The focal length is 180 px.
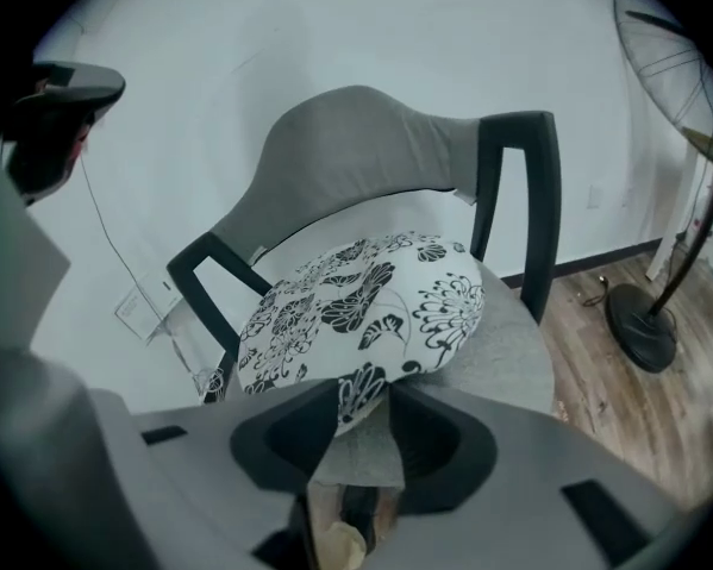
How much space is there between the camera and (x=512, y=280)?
1.988 feet

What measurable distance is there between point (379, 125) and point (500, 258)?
60.5 cm

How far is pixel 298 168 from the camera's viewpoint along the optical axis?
36.6 cm

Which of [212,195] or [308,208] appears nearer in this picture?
[308,208]

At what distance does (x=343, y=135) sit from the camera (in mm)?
329

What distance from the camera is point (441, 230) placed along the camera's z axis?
0.520m

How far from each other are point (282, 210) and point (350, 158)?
0.625ft

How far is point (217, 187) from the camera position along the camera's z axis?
494 mm

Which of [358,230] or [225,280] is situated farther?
[225,280]

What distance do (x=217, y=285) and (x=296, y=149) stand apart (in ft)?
2.481

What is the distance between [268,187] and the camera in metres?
0.358

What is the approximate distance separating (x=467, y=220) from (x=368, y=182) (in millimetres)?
340

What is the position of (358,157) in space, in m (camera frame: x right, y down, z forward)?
(0.004, -0.276, 0.344)

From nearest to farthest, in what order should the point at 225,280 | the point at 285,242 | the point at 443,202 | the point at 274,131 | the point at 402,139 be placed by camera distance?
the point at 402,139 → the point at 274,131 → the point at 443,202 → the point at 285,242 → the point at 225,280

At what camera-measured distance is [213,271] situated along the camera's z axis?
2.364 feet

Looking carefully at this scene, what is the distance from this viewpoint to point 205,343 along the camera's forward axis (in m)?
0.742

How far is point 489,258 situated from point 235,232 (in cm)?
78.5

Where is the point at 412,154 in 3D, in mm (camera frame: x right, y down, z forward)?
(102, -245, 286)

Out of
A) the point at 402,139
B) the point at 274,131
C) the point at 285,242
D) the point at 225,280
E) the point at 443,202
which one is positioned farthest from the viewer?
the point at 225,280

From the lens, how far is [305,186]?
15.10 inches

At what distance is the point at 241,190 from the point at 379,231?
47.6 cm

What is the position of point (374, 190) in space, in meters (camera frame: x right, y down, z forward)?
(0.039, -0.209, 0.373)

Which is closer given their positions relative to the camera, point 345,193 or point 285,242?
point 345,193
